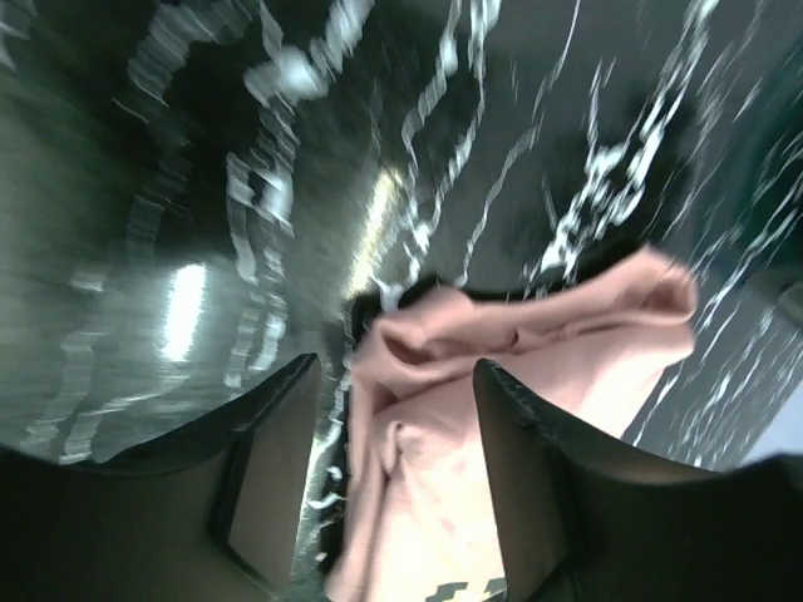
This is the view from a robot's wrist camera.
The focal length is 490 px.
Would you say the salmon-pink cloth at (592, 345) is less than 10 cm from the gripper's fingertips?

No.

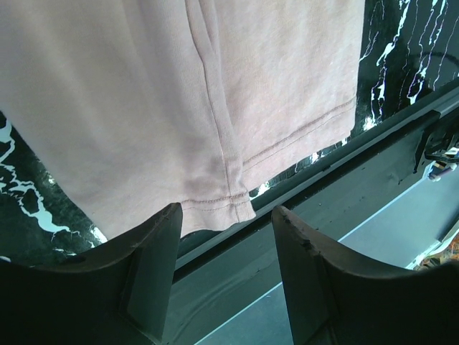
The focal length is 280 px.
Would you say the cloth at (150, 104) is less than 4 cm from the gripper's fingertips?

No.

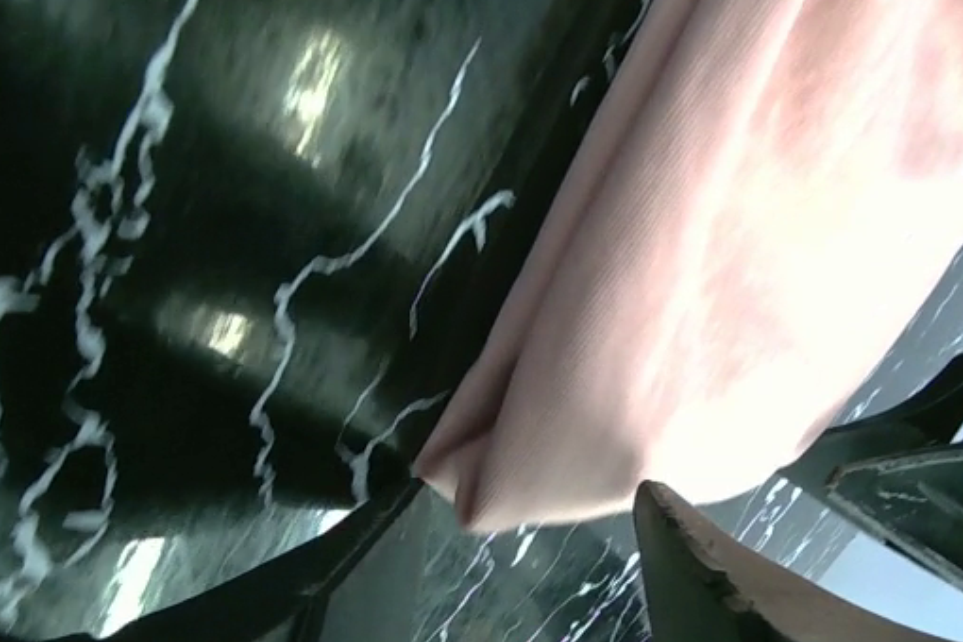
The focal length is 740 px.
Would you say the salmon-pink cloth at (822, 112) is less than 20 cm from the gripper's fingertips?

Yes.

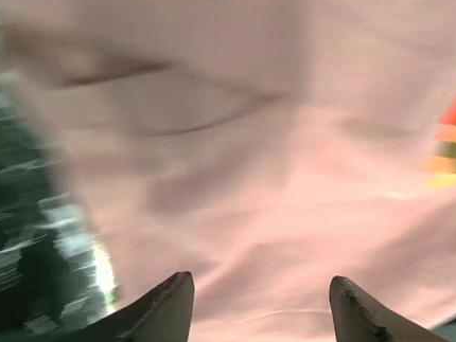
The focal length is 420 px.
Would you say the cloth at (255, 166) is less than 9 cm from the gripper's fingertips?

Yes.

